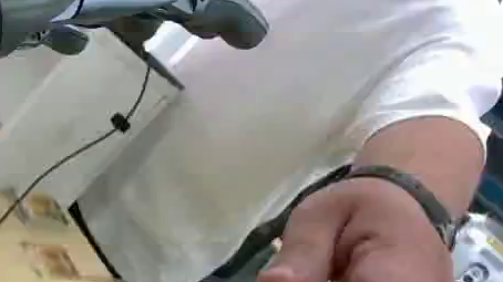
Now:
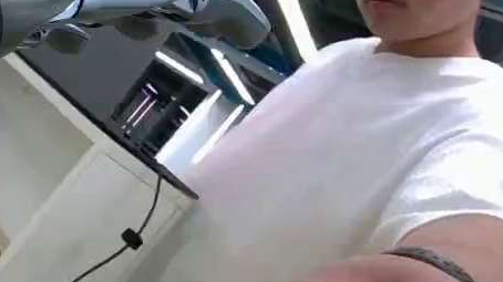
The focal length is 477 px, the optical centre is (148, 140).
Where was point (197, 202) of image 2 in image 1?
[183, 93]
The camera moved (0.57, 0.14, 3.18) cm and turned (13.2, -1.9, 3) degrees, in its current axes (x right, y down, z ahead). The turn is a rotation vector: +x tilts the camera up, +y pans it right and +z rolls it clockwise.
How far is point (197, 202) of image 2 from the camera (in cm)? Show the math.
Match in image 1: (183, 93)
Lens distortion: small
With the camera's turn undone = (183, 93) rotated by (-13.2, 1.9, -3) degrees = (200, 201)
Shift in x = 200 - 197 = 3 px, too small to triangulate
Depth ≈ 70.4 cm
